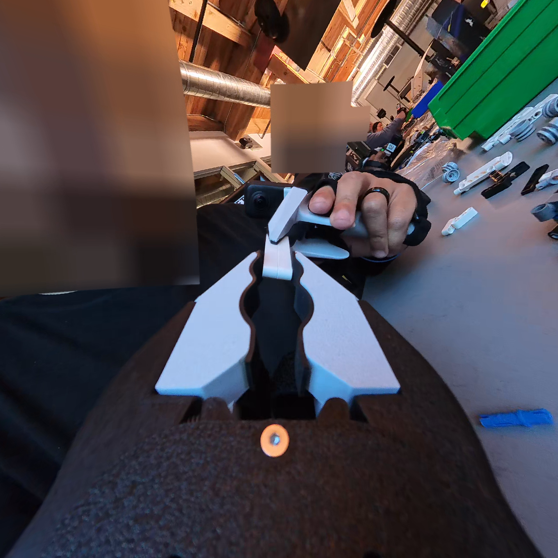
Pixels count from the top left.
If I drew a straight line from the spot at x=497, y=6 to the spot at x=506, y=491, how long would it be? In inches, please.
It comes to 57.4 in.
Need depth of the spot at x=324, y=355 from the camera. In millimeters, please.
Depth: 72 mm.
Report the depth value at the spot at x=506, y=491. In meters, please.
About 0.088 m.
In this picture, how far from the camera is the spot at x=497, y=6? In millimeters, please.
It's roughly 832 mm from the lens.
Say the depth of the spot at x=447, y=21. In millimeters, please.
Depth: 953 mm.
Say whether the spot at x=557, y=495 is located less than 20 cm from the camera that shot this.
Yes
